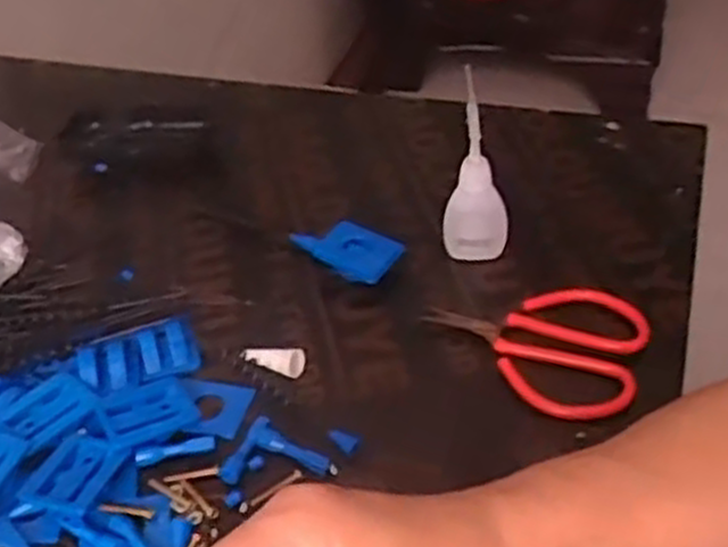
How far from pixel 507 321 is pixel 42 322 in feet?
0.856

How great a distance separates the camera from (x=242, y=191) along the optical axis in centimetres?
58.5

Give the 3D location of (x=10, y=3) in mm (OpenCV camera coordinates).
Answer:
(-804, -614, 1980)

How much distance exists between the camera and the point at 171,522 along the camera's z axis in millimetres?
392

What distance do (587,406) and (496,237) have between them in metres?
0.124

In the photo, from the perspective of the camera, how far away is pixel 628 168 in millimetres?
572

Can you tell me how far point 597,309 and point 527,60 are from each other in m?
1.590

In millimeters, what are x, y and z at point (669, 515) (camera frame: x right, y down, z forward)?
(113, 90, 332)

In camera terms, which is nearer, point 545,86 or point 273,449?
point 273,449

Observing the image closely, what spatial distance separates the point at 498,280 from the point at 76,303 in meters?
0.246

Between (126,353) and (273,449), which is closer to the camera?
(273,449)

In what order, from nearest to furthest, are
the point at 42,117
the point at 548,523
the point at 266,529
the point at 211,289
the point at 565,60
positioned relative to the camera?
1. the point at 266,529
2. the point at 548,523
3. the point at 211,289
4. the point at 42,117
5. the point at 565,60

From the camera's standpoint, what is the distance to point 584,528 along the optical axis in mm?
315

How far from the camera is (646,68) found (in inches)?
73.29

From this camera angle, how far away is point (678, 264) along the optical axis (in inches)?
19.89

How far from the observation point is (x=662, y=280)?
0.495 meters

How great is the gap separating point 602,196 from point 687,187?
0.054 metres

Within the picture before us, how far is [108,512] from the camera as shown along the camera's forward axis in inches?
15.88

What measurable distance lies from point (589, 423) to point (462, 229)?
0.449 ft

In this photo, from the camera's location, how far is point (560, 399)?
0.445 meters

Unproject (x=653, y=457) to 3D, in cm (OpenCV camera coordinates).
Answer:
(11.0, 7.0, 33.9)

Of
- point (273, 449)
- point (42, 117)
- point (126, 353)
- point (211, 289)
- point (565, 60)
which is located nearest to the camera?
point (273, 449)

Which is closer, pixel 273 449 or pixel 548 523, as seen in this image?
pixel 548 523
